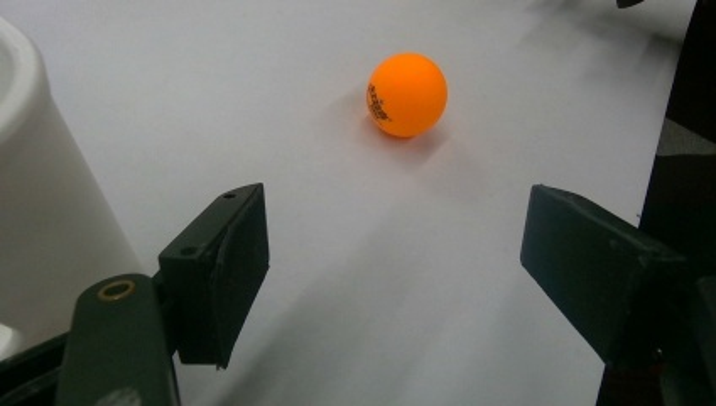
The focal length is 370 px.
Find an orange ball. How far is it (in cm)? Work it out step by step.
Location: (406, 93)
Edge pixels: (406, 53), (406, 136)
Apparent span = 136 − 53 = 83 px
Physical span ≈ 3.9 cm
Depth = focal length × physical span ÷ apparent span = 370 × 3.9 ÷ 83 = 17.4 cm
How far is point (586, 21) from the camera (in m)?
0.32
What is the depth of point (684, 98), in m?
1.11
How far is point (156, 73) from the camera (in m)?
0.19
